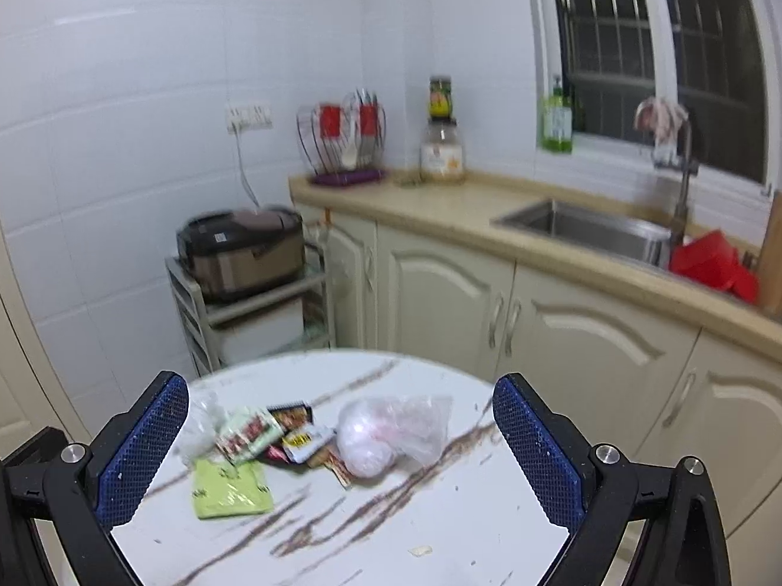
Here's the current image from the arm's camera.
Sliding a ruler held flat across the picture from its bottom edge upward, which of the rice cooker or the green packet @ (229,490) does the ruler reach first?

The green packet

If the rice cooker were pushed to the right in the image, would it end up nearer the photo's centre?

Yes

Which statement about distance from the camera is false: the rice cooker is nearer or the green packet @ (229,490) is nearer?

The rice cooker is nearer

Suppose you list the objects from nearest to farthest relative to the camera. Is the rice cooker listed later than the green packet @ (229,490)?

Yes

